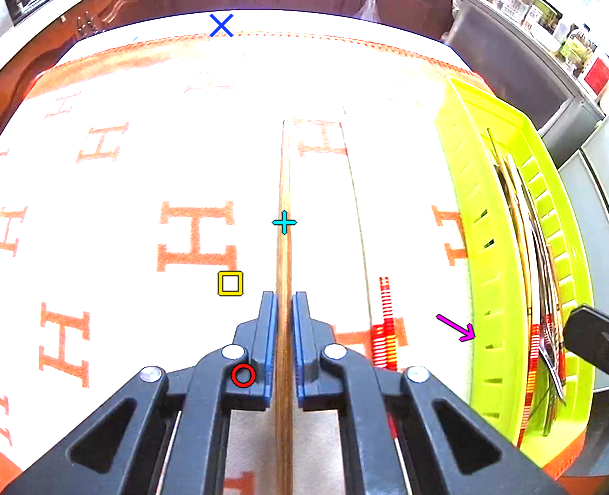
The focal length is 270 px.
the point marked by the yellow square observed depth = 5 inches
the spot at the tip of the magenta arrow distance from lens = 6 inches
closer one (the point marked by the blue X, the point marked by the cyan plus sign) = the point marked by the cyan plus sign
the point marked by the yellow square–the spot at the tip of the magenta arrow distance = 6 inches
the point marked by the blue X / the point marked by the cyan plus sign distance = 12 inches
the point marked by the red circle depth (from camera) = 3 inches
